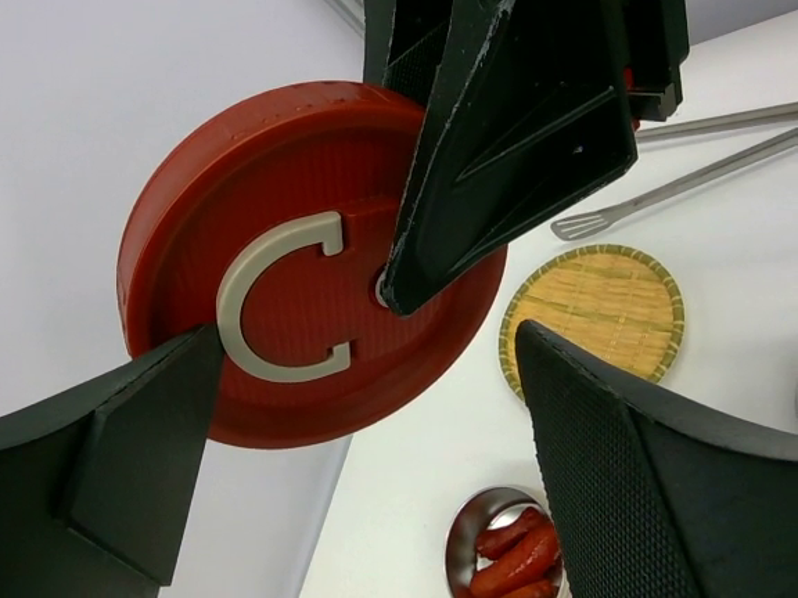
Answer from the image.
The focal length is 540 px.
Does the metal bowl at pixel (459, 543) lie closer than 30 cm to the tips of the claw? Answer yes or no.
Answer:
No.
